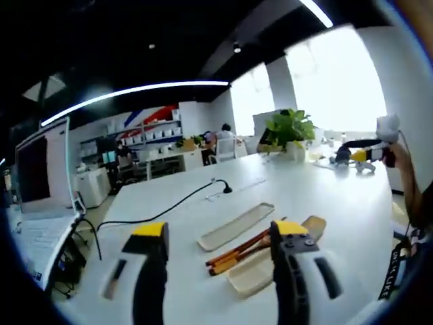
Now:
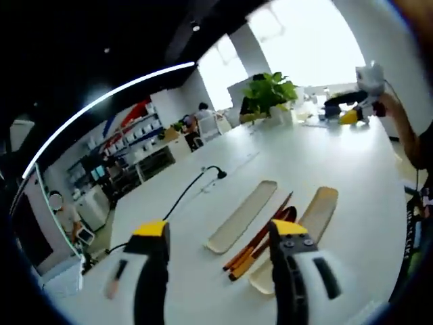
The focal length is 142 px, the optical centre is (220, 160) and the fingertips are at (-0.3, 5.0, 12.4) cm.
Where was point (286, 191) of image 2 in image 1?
[281, 215]
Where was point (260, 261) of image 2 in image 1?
[242, 263]
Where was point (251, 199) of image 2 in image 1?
[248, 214]
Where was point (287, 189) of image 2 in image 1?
[282, 214]
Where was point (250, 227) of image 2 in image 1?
[241, 236]
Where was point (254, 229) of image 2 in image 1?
[243, 237]
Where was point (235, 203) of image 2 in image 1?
[232, 215]
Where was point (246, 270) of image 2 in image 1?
[228, 269]
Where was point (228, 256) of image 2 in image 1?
[213, 254]
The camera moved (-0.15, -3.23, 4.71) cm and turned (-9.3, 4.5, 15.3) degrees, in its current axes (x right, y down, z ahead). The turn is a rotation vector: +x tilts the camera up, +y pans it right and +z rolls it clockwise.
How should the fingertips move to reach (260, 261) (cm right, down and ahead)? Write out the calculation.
Same point in image 1: (242, 263)
Lens distortion: too large to triangulate
Depth by eye ~ 19.1 cm
Right of the camera ~ 6.9 cm
Down from the camera ~ 17.3 cm
From the fingertips = (right, down, depth) - fingertips = (6.9, 17.3, 19.1) - (-0.3, 5.0, 12.4) = (7.2, 12.3, 6.7) cm
Would the fingertips close on that exact spot? no
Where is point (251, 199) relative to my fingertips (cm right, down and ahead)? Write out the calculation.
Same point in image 1: (248, 214)
Lens distortion: too large to triangulate
Depth by eye ~ 35.5 cm
Right of the camera ~ 8.1 cm
Down from the camera ~ 10.1 cm
From the fingertips = (right, down, depth) - fingertips = (8.1, 10.1, 35.5) - (-0.3, 5.0, 12.4) = (8.4, 5.1, 23.1) cm
Would the fingertips close on that exact spot? no
